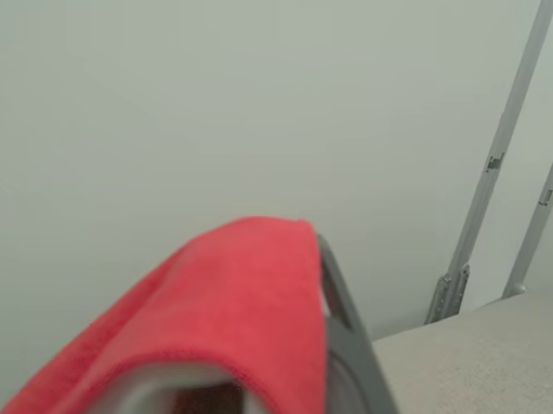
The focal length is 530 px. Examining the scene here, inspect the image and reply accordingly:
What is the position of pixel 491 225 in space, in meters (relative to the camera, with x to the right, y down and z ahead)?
(0.452, 0.038, 1.096)

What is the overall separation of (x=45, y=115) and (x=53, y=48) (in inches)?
2.65

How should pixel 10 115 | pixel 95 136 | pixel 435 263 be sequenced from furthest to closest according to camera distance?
pixel 435 263, pixel 95 136, pixel 10 115

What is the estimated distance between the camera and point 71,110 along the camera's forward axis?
557mm

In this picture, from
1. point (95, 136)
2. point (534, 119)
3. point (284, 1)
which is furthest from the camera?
point (534, 119)

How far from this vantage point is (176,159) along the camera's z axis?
0.662 meters

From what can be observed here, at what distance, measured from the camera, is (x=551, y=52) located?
37.56 inches

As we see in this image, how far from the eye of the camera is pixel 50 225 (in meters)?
0.595

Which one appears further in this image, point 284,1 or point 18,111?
point 284,1

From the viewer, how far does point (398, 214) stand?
1.031 metres

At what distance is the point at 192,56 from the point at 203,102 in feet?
0.192

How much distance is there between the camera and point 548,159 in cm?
98.4

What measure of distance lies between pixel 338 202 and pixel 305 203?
0.253 ft

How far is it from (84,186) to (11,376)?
10.13 inches

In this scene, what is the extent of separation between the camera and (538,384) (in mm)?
569

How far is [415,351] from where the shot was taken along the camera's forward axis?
60.2 cm

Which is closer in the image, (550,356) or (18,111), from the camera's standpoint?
(18,111)

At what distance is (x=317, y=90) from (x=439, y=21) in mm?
272

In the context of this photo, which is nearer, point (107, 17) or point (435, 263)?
point (107, 17)

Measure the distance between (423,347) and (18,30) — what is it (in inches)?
21.23

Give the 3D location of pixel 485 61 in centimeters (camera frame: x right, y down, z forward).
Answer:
(39.6, -27.8, 99.6)

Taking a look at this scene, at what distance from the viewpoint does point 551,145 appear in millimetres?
974

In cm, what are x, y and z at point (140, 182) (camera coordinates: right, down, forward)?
(-16.4, -3.0, 64.2)
